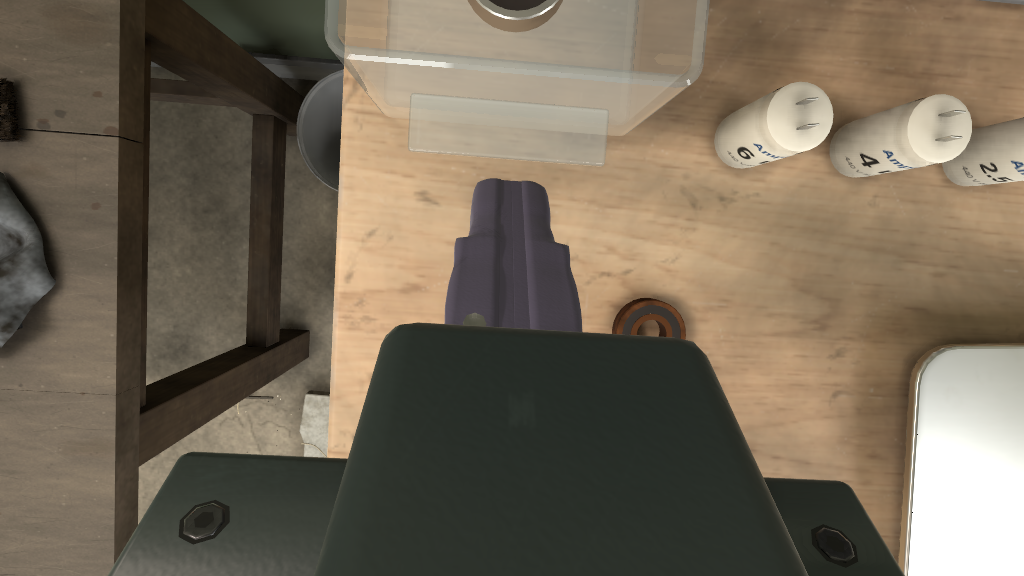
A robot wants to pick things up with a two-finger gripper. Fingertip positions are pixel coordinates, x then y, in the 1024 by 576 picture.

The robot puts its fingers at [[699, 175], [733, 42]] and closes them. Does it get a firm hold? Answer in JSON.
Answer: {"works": false, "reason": "slips"}

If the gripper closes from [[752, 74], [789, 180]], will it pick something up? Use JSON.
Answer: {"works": true}

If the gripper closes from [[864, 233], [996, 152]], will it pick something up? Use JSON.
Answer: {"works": false, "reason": "misses"}

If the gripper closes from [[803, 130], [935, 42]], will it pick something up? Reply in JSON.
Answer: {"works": false, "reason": "slips"}

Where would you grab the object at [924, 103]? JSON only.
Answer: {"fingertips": [[889, 83], [908, 192]]}

